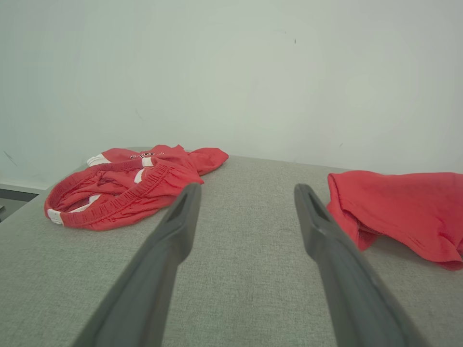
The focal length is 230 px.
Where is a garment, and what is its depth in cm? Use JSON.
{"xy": [130, 183], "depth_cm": 31.8}
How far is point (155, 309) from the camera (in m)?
0.061
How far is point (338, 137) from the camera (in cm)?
67.1
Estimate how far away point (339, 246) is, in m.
0.074
